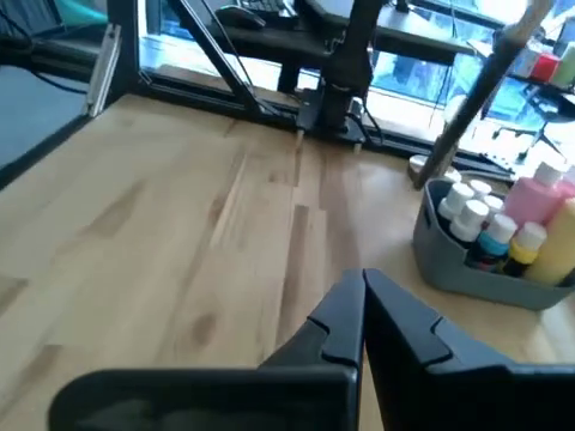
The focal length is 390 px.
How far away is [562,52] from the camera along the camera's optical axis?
81.55 inches

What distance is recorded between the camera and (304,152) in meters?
0.662

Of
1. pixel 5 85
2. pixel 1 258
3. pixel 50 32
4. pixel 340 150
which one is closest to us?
pixel 1 258

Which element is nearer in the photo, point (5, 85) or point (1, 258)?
point (1, 258)

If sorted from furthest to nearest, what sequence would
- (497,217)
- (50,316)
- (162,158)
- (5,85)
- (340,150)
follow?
(5,85), (340,150), (162,158), (497,217), (50,316)

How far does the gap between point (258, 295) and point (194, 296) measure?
0.061 meters

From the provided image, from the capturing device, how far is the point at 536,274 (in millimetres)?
428

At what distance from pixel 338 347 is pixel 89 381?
37 mm

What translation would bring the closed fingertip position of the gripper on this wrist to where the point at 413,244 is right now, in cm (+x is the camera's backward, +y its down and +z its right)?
(-39.5, 2.0, 14.5)

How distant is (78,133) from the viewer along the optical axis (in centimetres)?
57.4

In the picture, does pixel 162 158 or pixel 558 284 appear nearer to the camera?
pixel 558 284

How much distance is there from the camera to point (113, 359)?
321 mm

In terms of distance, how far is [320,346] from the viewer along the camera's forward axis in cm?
6.3

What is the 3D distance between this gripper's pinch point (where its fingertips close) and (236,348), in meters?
0.267

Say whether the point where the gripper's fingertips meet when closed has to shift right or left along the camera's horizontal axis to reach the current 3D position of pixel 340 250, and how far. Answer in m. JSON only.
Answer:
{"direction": "right", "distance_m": 0.044}

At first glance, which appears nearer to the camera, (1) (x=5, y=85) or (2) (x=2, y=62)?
(2) (x=2, y=62)

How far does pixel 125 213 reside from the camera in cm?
45.9

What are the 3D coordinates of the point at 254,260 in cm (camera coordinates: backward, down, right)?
(-43.7, 5.0, -3.5)

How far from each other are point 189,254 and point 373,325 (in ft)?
1.195

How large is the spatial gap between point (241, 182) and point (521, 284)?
379 mm

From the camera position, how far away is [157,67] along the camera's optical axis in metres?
0.760

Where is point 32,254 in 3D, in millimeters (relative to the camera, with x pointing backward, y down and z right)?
(-390, 37, -237)

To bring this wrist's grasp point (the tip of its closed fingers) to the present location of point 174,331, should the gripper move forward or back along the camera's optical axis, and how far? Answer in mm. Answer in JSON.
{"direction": "forward", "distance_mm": 243}

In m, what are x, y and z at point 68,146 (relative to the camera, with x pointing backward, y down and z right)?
(-0.543, -0.090, -0.285)

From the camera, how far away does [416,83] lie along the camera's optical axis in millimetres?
3398

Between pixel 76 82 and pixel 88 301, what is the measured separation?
19.22 inches

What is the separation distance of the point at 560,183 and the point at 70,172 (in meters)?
0.582
